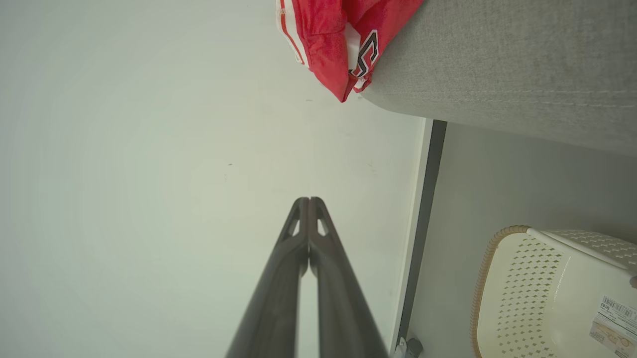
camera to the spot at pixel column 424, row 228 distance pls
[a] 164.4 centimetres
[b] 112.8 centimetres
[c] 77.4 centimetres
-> c
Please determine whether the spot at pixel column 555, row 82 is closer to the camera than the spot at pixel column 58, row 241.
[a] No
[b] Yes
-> b
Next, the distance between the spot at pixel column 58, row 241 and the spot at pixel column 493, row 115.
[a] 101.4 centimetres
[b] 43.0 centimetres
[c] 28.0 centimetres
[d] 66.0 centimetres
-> a
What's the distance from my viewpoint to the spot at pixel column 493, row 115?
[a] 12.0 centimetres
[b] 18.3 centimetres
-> b
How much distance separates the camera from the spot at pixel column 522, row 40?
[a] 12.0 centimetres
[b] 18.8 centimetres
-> a
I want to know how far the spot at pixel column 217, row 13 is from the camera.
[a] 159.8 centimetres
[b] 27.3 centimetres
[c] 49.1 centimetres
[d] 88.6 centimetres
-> c
